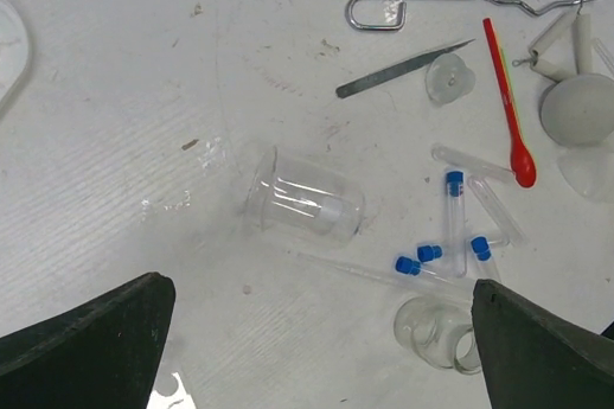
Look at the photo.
Compute the distance between the fingertips and the blue-capped tubes at pixel (455, 217). Report lengths in centimeters. 29.4
How far is it from the fingertips to the white lid at pixel (2, 69) in centimeters? 28.3
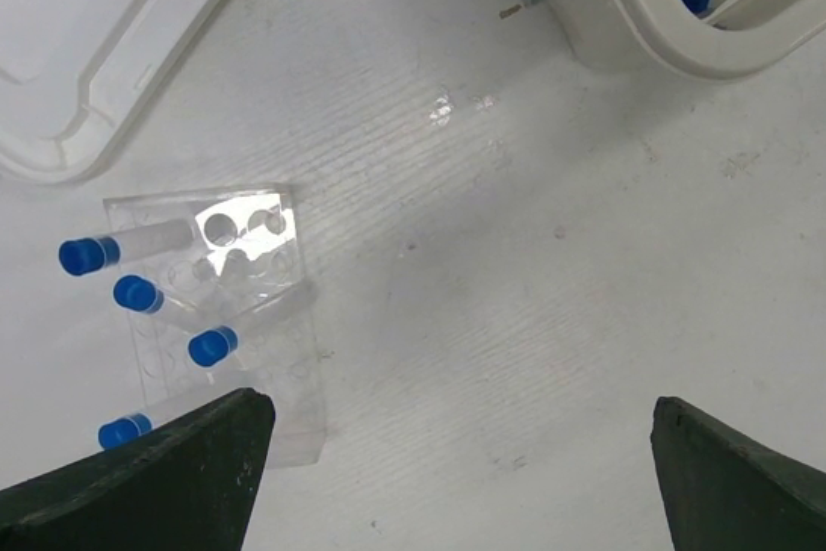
Compute the distance between the fingertips and the white lid at pixel (9, 55). Report lengths in centimeters. 29.2
